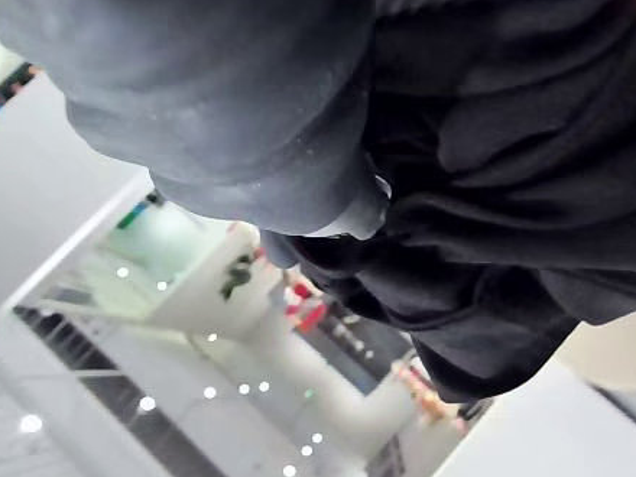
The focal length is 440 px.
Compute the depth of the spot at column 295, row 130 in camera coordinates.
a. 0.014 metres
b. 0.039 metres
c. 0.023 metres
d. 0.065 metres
d.

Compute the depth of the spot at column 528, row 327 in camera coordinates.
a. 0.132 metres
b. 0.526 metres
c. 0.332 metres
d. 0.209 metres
a.

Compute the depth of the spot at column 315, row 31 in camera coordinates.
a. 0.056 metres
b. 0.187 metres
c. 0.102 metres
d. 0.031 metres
a.

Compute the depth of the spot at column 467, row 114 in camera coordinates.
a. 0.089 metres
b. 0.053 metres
a.

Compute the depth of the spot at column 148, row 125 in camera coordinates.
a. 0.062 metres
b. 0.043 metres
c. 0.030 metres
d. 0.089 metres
a.

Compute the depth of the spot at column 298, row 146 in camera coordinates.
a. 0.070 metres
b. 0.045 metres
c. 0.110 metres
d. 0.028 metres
a.

